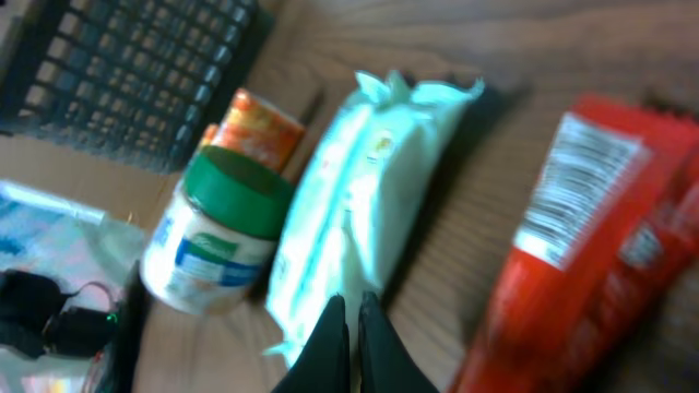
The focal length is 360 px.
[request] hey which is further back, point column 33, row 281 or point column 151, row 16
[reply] Point column 151, row 16.
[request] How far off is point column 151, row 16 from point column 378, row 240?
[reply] 56.0 cm.
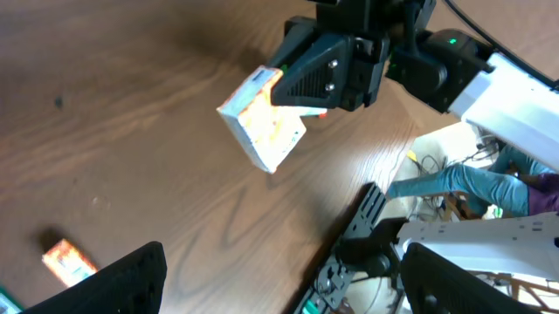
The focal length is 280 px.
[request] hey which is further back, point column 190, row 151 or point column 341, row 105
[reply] Point column 190, row 151.
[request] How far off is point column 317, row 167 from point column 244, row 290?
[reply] 28.6 cm.
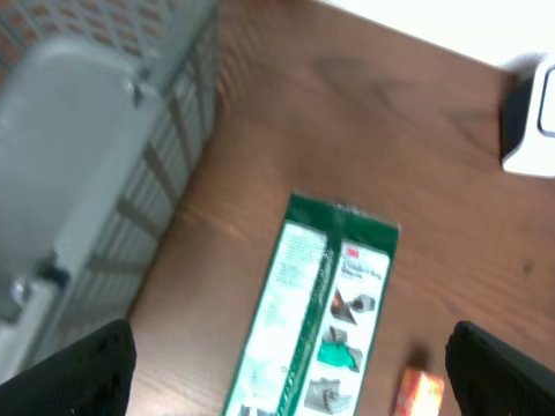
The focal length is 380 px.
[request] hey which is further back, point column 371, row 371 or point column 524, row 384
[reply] Point column 371, row 371.
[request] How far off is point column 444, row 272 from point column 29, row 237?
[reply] 47.0 cm.
